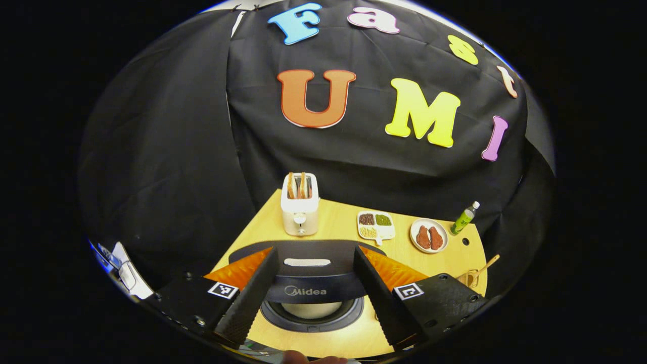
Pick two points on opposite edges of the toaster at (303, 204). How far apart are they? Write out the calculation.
Actual size: about 11.1 cm
Opposite edges: (280, 204), (318, 204)
Size in pixels = 318 - 280 = 38 px
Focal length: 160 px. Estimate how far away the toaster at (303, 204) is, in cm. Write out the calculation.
Distance = focal length * actual size / size in pixels = 160 * 11.1 / 38 = 46.7 cm
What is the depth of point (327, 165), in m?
0.714
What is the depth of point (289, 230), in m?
0.499
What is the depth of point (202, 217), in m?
0.637
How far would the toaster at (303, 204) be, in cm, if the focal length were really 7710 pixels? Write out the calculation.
Distance = focal length * actual size / size in pixels = 7710 * 11.1 / 38 = 2252.1 cm
